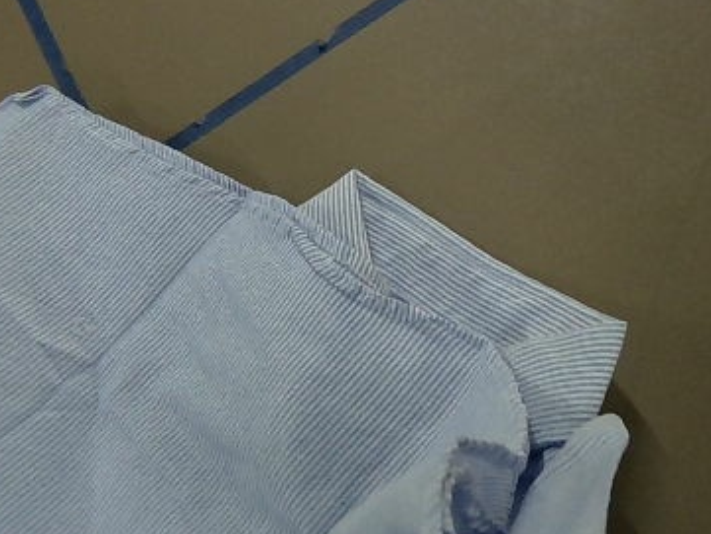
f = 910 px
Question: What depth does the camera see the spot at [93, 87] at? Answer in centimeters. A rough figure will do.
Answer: 50 centimeters

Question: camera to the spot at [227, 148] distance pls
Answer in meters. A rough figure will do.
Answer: 0.46 meters

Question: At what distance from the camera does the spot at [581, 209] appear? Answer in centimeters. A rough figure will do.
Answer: 39 centimeters

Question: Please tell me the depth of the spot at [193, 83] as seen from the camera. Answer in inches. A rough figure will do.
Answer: 19 inches

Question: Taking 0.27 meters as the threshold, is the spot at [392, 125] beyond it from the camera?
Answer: Yes

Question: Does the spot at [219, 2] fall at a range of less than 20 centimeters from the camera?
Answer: No

